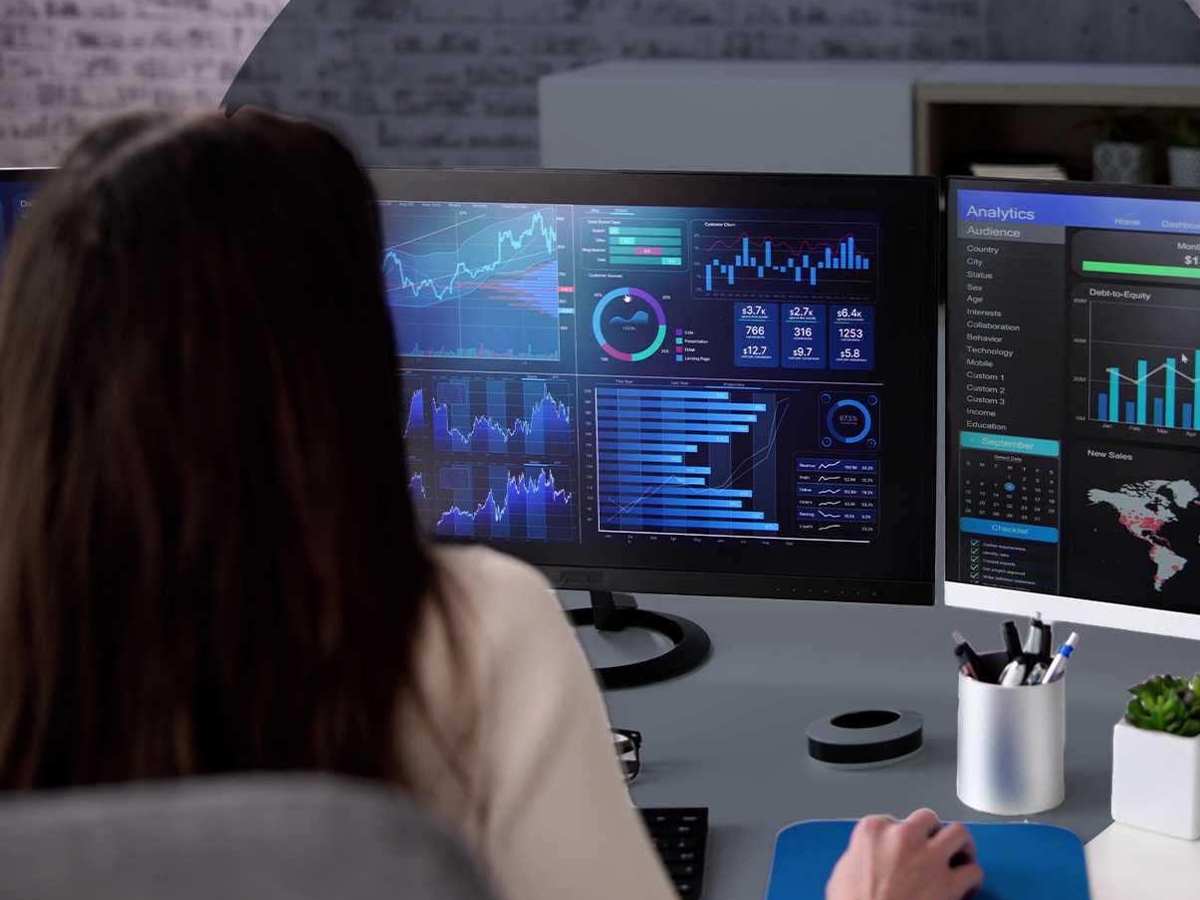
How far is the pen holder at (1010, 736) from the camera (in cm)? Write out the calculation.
Opposite edges: (1010, 686), (1010, 817)
Physical size across the line of sight ≈ 10.0 cm
Size in the image = 817 - 686 = 131 px
Focal length ≈ 3490 px
Distance from the camera = focal length × physical size / size in the image = 3490 × 10.0 / 131 = 266.4 cm
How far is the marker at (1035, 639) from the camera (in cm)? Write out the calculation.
Opposite edges: (1038, 613), (1030, 656)
Physical size across the line of sight ≈ 3.4 cm
Size in the image = √((1038 - 1030)² + (656 - 613)²) = 44 px
Distance from the camera = focal length × physical size / size in the image = 3490 × 3.4 / 44 = 269.7 cm
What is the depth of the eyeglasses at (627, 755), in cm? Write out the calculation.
Opposite edges: (621, 728), (629, 783)
Physical size across the line of sight ≈ 4.5 cm
Size in the image = √((629 - 621)² + (783 - 728)²) = 56 px
Distance from the camera = focal length × physical size / size in the image = 3490 × 4.5 / 56 = 280.4 cm
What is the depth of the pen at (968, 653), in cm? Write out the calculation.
Opposite edges: (958, 632), (973, 679)
Physical size across the line of sight ≈ 3.8 cm
Size in the image = √((973 - 958)² + (679 - 632)²) = 49 px
Distance from the camera = focal length × physical size / size in the image = 3490 × 3.8 / 49 = 270.7 cm
